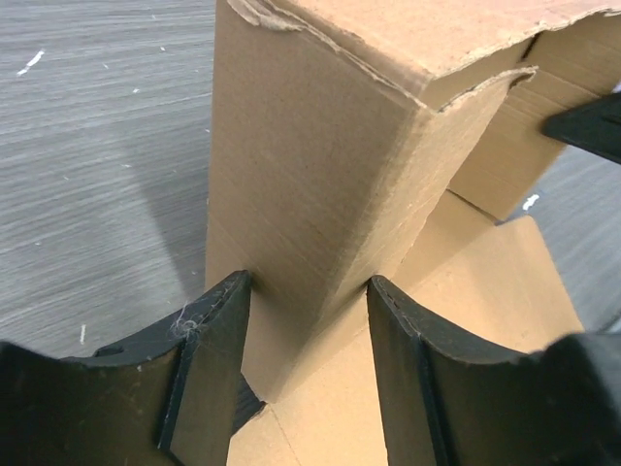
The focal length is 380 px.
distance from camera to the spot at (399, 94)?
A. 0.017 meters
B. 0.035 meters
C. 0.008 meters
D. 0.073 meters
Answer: D. 0.073 meters
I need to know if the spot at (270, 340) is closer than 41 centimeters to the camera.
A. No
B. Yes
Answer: B. Yes
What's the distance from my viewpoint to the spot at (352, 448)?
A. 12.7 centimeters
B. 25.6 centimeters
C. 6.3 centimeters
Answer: B. 25.6 centimeters
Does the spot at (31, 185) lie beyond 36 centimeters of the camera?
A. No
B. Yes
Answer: A. No
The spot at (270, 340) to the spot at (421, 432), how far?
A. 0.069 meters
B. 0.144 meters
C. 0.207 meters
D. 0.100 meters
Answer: D. 0.100 meters
